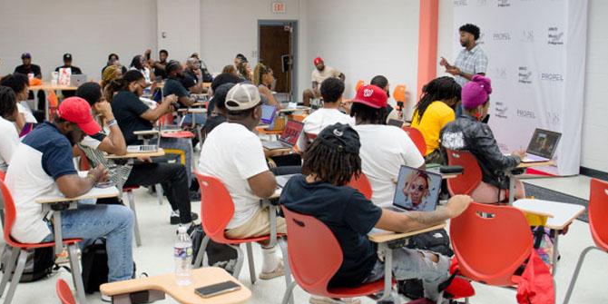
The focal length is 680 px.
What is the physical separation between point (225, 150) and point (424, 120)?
1937 mm

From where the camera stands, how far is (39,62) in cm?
1491

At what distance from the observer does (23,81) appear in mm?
6013

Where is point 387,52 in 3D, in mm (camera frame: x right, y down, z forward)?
(1611, -1920, 13228)

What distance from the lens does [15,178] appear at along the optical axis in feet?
12.5

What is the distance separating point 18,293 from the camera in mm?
4309

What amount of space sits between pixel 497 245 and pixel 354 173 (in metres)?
0.80

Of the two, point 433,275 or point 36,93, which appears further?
point 36,93

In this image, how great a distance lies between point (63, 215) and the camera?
398 centimetres

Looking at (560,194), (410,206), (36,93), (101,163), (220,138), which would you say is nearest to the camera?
(410,206)

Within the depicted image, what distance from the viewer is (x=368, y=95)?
412 cm

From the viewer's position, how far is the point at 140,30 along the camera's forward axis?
15.6 meters

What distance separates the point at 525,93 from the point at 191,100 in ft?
14.3

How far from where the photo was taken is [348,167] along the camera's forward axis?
10.2 ft

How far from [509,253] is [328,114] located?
8.12 feet

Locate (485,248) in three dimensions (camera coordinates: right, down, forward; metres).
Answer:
(0.89, 0.47, 3.37)

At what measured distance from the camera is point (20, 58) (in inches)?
583

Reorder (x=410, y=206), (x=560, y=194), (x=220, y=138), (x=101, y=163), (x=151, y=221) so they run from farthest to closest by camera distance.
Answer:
(x=560, y=194) → (x=151, y=221) → (x=101, y=163) → (x=220, y=138) → (x=410, y=206)

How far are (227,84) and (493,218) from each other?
361 cm

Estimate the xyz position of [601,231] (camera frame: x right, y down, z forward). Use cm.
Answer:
(168, 45, 391)

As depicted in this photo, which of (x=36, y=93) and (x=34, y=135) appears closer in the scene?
(x=34, y=135)

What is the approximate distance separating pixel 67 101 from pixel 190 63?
26.4 ft

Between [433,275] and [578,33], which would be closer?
[433,275]
